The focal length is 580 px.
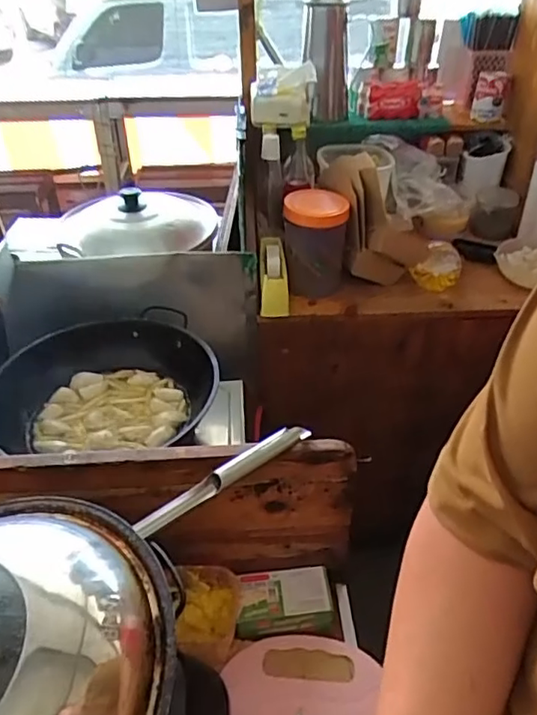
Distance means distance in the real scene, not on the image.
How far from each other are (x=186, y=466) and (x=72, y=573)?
14.6cm

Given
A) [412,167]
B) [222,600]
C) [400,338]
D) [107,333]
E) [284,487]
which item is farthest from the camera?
[412,167]

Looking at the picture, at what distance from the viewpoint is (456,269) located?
3.677 ft

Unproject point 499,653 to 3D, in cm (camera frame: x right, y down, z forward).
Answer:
(14.5, 18.5, 35.8)

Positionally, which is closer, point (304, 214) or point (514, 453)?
point (514, 453)

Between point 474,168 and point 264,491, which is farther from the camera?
point 474,168

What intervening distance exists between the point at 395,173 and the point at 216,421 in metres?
0.671

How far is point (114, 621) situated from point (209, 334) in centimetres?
63.2

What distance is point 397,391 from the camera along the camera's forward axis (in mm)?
1235

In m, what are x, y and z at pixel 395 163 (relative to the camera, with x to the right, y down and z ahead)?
(0.277, -0.422, 1.264)

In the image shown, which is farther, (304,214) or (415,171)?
(415,171)

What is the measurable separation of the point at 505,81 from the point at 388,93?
0.274 metres

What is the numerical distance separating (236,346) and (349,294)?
0.848 ft

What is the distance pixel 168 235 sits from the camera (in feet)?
3.739

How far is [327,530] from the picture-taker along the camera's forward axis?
26.71 inches

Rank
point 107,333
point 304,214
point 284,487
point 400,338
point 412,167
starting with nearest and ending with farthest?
1. point 284,487
2. point 107,333
3. point 304,214
4. point 400,338
5. point 412,167

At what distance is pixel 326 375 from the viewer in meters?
1.213

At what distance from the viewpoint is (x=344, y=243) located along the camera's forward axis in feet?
3.718

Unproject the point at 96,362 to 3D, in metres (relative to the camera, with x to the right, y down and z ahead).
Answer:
(-0.268, 0.008, 0.913)

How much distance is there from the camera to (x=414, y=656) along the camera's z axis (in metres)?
0.361

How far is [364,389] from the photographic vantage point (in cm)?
123.5

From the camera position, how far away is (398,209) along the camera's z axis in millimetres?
1283

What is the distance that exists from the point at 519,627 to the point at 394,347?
2.737 ft
